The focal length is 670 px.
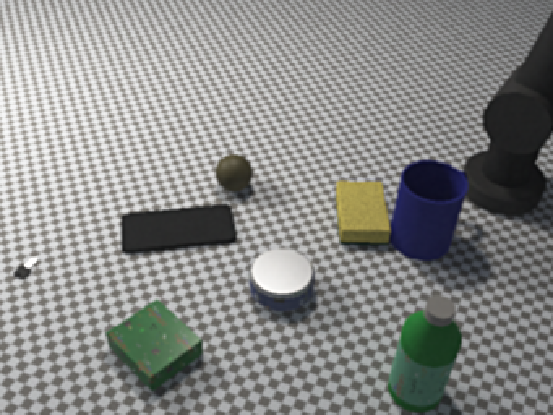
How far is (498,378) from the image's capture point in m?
0.79

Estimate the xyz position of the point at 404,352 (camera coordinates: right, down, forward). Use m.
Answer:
(0.136, 0.154, 0.701)

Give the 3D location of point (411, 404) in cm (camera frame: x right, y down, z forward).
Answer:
(15.1, 22.1, 74.1)

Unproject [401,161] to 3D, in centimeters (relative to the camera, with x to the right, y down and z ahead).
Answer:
(20.2, -7.4, 108.4)

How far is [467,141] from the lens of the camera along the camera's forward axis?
112.7 cm

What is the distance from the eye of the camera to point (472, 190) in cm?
99.9

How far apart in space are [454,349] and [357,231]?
27.5cm

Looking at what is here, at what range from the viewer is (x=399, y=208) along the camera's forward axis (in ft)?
2.94

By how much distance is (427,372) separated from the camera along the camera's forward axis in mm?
694

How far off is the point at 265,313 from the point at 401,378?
20.2 centimetres

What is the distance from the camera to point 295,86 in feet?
4.06

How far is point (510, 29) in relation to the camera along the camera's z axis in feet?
4.65

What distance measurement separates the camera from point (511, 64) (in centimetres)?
131.7

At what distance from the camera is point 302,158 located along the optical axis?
1.08 m
